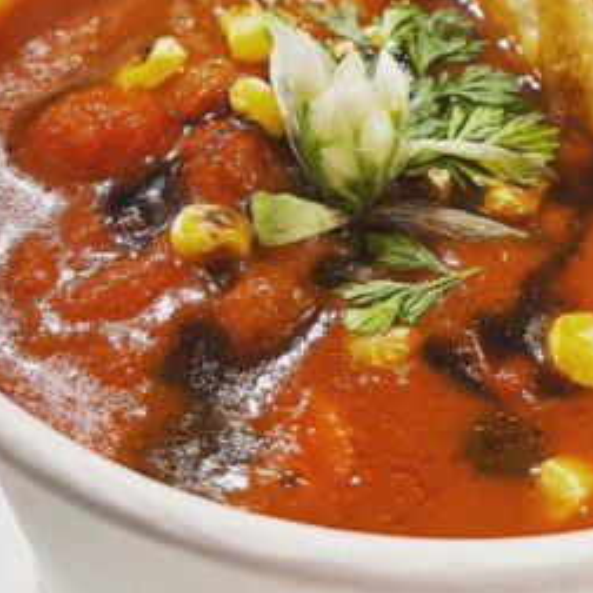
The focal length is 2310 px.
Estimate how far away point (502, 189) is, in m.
0.237
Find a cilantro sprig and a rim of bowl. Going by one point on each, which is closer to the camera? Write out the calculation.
Cilantro sprig: pixel (394, 140), depth ~ 23.1 cm
Rim of bowl: pixel (365, 547), depth ~ 19.1 cm
Depths: 19.1 < 23.1
Closer to the camera: rim of bowl
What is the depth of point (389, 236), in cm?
23.0
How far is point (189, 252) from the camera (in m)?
0.228
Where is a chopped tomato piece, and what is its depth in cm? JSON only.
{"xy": [102, 132], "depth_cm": 24.3}
